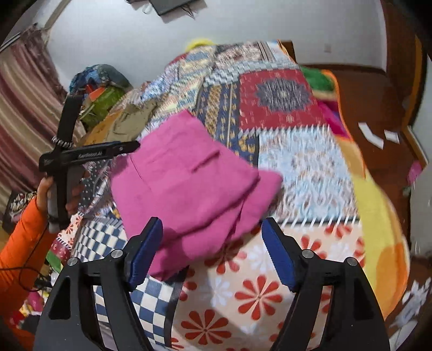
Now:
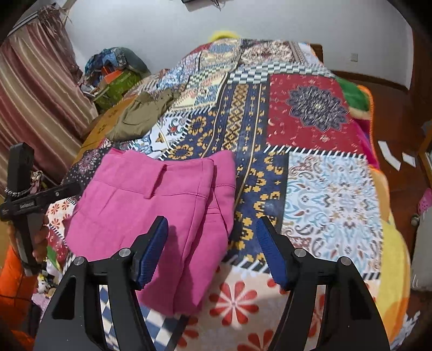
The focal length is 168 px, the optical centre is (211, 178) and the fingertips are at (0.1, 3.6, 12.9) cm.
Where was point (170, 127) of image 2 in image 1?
[157, 130]
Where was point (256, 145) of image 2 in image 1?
[231, 133]
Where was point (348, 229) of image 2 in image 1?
[316, 183]
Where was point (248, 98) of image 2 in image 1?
[222, 97]
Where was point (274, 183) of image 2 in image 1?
[248, 159]
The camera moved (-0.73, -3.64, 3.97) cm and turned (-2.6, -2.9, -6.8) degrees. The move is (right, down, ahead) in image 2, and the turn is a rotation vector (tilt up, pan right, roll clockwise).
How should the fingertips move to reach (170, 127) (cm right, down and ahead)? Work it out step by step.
Same point in image 1: (157, 130)
Lens distortion: too large to triangulate
Depth ≈ 33.4 cm
Right of the camera ≈ -8.6 cm
Down from the camera ≈ -10.9 cm
Offset = (right, down, depth) − fingertips = (-8.6, -10.9, 33.4) − (0.1, 3.6, 12.9) = (-8.7, -14.5, 20.5) cm
Between the fingers? no
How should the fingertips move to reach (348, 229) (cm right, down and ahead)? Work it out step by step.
Same point in image 1: (316, 183)
Lens distortion: too large to triangulate
Depth ≈ 11.9 cm
Right of the camera ≈ 13.6 cm
Down from the camera ≈ 5.0 cm
Offset = (right, down, depth) − fingertips = (13.6, 5.0, 11.9) − (0.1, 3.6, 12.9) = (13.5, 1.4, -1.0) cm
Between the fingers? no
